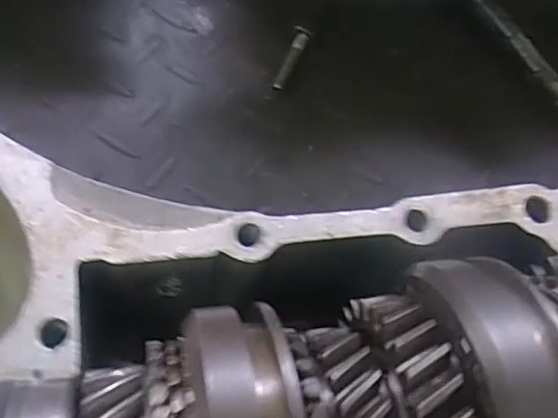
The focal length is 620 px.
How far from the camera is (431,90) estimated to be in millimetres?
343

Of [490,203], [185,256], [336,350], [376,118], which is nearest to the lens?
[336,350]

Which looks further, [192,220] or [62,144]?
[62,144]

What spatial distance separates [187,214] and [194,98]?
169 millimetres

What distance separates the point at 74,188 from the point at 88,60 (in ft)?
0.625

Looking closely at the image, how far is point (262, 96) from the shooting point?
337mm

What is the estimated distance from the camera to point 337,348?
15.0cm

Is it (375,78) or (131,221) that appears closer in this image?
(131,221)

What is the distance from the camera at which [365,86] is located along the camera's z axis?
1.126 feet

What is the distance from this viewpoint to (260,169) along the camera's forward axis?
12.58 inches

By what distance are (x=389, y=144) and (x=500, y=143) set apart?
2.36 inches

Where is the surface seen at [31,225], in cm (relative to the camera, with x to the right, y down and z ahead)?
(-6.9, 0.5, 17.1)

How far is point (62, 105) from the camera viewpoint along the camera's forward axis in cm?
32.9

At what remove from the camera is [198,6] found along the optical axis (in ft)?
1.194

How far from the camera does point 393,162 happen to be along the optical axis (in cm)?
32.8

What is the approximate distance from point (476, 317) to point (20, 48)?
0.305 m

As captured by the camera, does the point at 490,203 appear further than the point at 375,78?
No

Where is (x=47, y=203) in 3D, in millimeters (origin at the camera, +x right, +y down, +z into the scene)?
(-66, -2, 175)

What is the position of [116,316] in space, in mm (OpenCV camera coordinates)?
(-51, 34, 192)

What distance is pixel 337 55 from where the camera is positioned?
0.347 metres

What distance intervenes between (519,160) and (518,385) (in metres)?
0.219

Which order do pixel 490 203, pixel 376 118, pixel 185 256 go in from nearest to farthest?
pixel 185 256 < pixel 490 203 < pixel 376 118
